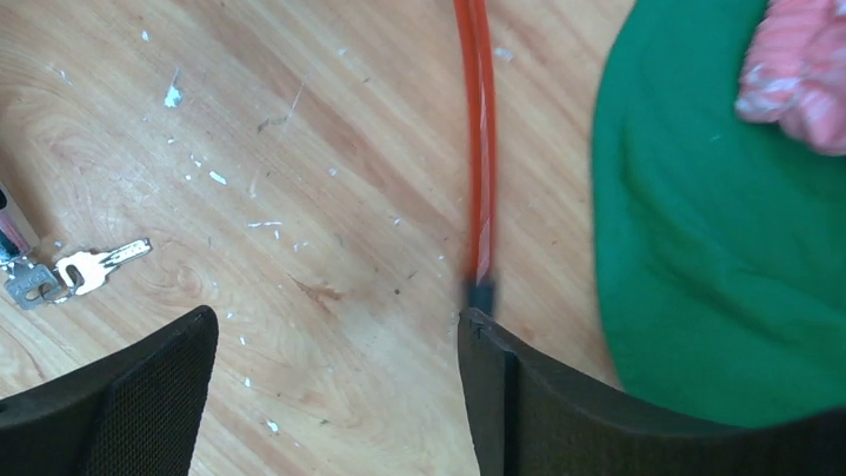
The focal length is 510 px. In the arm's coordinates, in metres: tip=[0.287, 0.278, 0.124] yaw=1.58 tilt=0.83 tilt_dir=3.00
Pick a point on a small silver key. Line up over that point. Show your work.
Small silver key: pixel (93, 266)
Going straight down, the gripper lands at: (314, 281)
Error right in the image ≈ -0.103 m
Error up in the image ≈ 0.008 m
Image right, in the arm's axes = (cos(yaw), sin(yaw)) = (cos(1.58), sin(1.58)) = (-0.009, 1.000)
Image up, in the arm's axes = (-sin(yaw), cos(yaw)) = (-1.000, -0.009)
Move = error right · image right + error up · image up = -0.103 · (-0.009, 1.000) + 0.008 · (-1.000, -0.009) = (-0.007, -0.103) m
New position = tip + move = (0.287, 0.278) + (-0.007, -0.103) = (0.280, 0.175) m
Length of the move = √((-0.007)² + (-0.103)²) = 0.103 m
Lined up before moving (within 0.02 m)? 0.103 ≥ 0.02, so no
